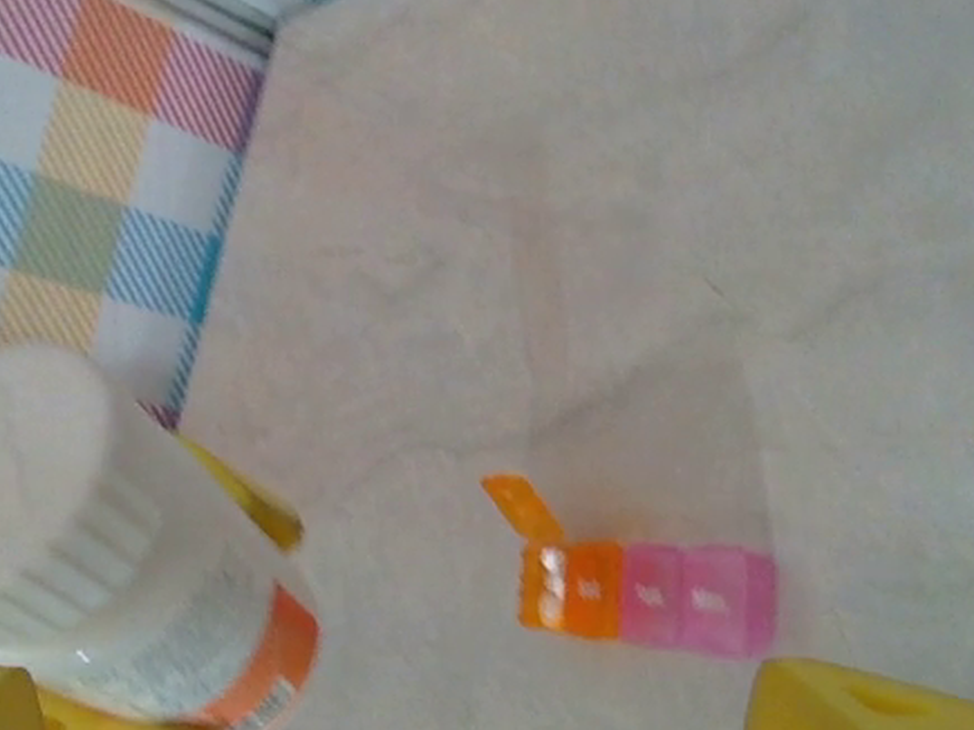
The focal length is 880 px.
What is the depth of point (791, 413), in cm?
34.6
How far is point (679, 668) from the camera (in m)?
0.358
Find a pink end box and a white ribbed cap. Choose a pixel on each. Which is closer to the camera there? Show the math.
Pink end box: pixel (690, 599), depth ≈ 33.5 cm
White ribbed cap: pixel (5, 509), depth ≈ 11.4 cm
Compare the depths: 11.4 < 33.5
Closer to the camera: white ribbed cap
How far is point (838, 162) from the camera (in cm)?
35.3
